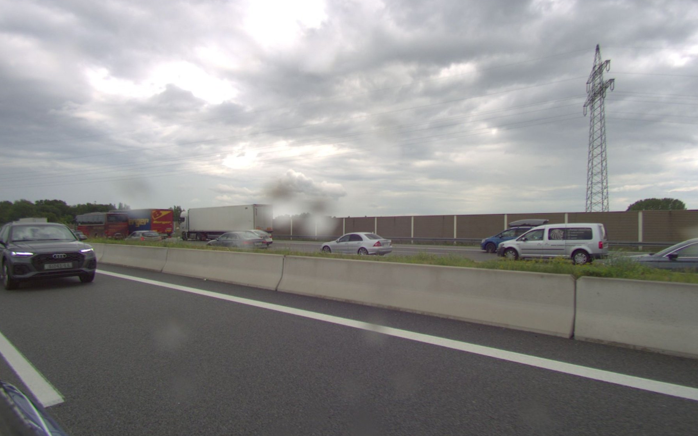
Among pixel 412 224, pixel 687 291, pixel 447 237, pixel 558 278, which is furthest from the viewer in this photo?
pixel 412 224

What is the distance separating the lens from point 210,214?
4608 cm

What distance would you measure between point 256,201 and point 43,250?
93.6 feet

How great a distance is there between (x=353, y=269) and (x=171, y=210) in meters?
44.2

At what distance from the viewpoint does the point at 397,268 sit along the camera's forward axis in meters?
6.94

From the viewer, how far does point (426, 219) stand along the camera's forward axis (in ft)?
136

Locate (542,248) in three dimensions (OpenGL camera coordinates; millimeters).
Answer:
(9019, -1381, -18246)

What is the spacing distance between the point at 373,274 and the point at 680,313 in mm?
4359

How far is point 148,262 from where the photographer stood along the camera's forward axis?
1368cm

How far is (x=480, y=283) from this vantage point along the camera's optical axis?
592 centimetres

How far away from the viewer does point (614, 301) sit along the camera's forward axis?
4832 millimetres

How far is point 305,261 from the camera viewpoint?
8508 mm

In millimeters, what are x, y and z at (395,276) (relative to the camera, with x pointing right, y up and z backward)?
(816, -1007, -6920)

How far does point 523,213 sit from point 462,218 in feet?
18.9

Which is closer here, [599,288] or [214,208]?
[599,288]

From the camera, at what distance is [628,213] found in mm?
30018

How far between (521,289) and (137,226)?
5082 centimetres

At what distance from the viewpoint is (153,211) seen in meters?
44.6

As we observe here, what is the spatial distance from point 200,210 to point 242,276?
4071cm

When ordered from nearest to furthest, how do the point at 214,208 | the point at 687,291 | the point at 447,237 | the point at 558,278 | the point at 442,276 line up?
the point at 687,291 → the point at 558,278 → the point at 442,276 → the point at 447,237 → the point at 214,208

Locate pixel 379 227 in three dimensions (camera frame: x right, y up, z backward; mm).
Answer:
(3584, -1134, -45228)

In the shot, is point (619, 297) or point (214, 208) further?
point (214, 208)
